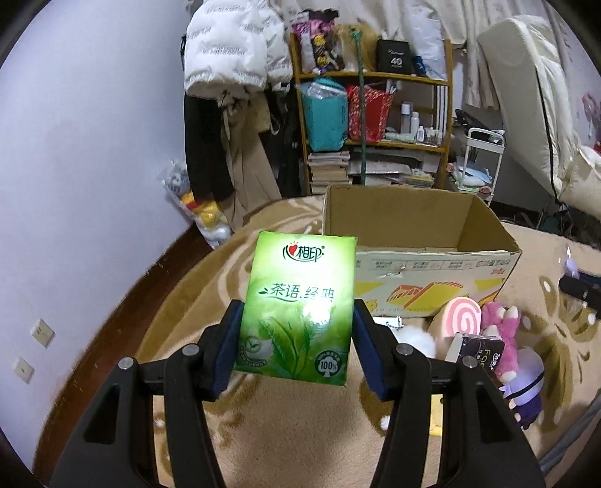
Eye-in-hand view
- Check whether the width of the green tissue pack is under 30 millimetres. Answer yes or no.
- No
- Which sits closer to the camera, the green tissue pack or the cardboard box located at (416, 273), in this frame?
- It looks like the green tissue pack is nearer.
- The pink swirl roll plush — depth? (Unit: millimetres) Roughly is fine.
- Close to 201 millimetres.
- How far is it from the cardboard box located at (416, 273) over to the green tissue pack located at (297, 317)? (Unit: millimetres) Roughly is fine.
- My estimate is 167 millimetres.
